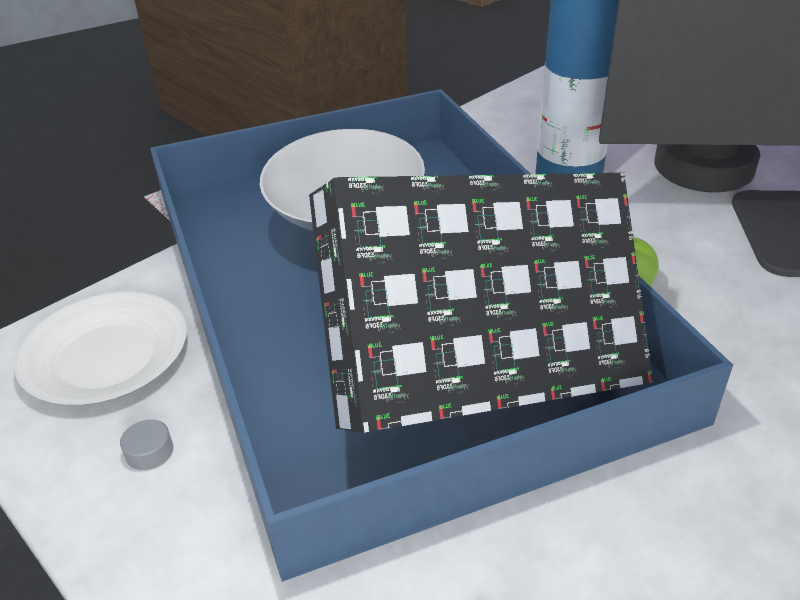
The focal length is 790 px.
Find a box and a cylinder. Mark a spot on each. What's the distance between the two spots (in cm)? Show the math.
Box: pixel (475, 293), depth ≈ 62.5 cm
Cylinder: pixel (146, 444), depth ≈ 68.1 cm
Offset in the image plane ≈ 30.9 cm
Depth offset = 68.1 − 62.5 = 5.6 cm
Distance = √(offset in the image plane² + depth offset²) = √(30.9² + 5.6²) = 31.4 cm
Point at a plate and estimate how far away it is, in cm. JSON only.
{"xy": [100, 348], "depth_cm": 80.6}
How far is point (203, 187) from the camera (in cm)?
104.0
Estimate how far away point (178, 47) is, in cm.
241.9
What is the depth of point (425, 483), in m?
0.59
